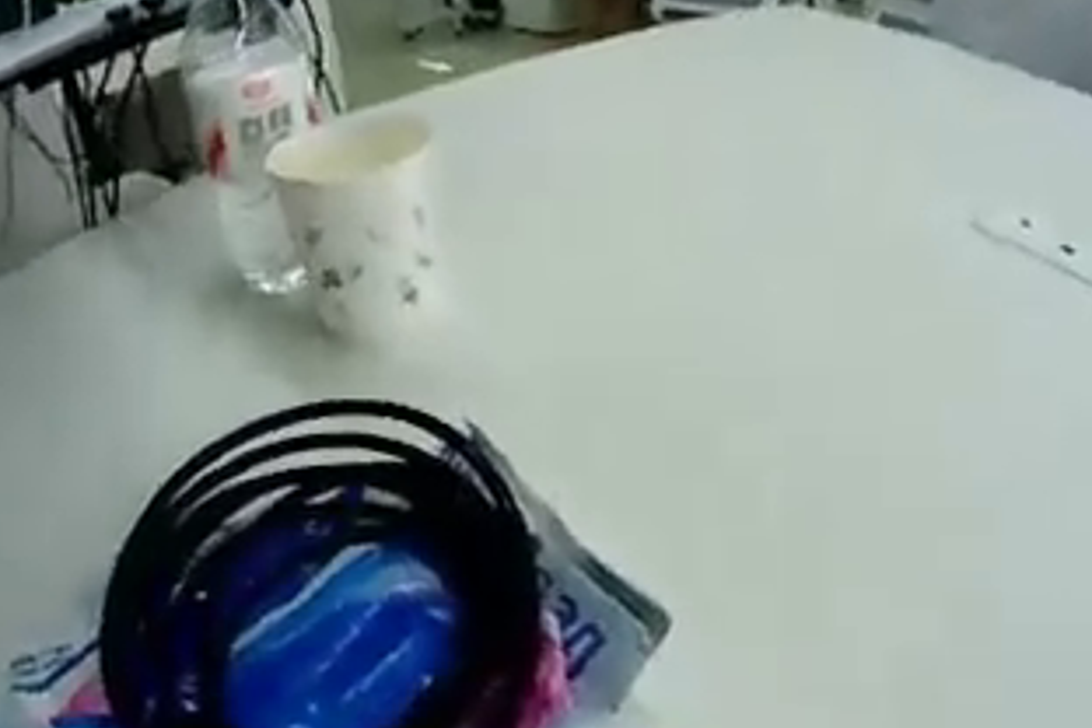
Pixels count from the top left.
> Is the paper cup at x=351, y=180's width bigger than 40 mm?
yep
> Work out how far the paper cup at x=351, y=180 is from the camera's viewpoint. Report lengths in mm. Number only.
244
